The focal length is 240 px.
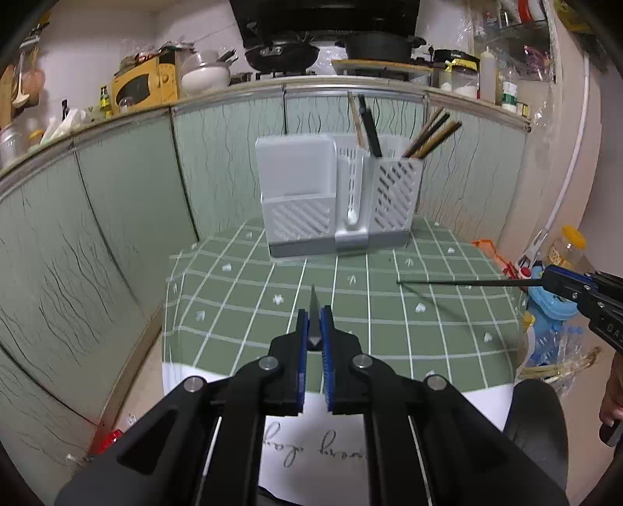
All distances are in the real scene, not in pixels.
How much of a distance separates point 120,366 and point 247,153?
84.0 centimetres

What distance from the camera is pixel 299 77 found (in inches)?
23.17

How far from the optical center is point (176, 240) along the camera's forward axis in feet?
2.823

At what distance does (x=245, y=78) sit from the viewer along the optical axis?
2.945 ft

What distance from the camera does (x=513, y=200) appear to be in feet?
2.199

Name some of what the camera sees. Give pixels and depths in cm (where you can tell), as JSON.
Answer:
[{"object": "black chopstick", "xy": [312, 307]}, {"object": "utensil holder", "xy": [338, 202], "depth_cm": 33.4}, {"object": "table", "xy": [428, 334], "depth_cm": 26.0}, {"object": "black utensil", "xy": [370, 123], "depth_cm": 24.8}]

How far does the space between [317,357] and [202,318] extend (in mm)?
159

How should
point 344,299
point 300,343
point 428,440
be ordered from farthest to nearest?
point 344,299 > point 300,343 > point 428,440

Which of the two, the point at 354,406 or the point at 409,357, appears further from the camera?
the point at 409,357

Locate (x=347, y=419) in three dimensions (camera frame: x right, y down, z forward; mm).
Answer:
(33, 152, 188)

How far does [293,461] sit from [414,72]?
3.819 feet

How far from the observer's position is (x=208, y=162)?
0.783 m

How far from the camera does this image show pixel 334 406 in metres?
0.063

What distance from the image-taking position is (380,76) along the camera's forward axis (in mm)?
767

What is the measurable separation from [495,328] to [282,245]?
1.113 ft

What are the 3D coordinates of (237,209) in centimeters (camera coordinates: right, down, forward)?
(-29.4, -19.4, 89.8)

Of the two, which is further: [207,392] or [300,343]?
[300,343]

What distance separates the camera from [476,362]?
0.219 metres
